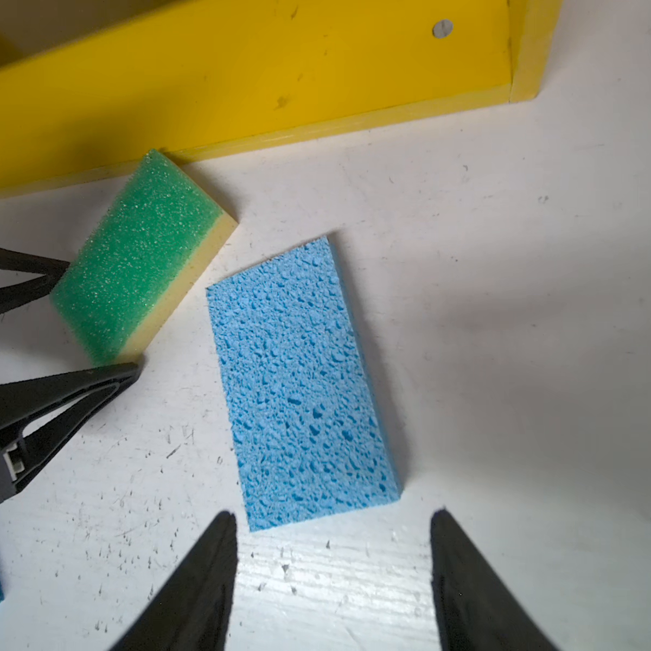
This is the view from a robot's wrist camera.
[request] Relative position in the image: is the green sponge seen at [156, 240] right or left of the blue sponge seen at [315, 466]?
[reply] left
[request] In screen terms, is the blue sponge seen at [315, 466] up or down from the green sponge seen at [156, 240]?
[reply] down
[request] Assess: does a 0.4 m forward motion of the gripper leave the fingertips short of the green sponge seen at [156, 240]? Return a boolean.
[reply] false
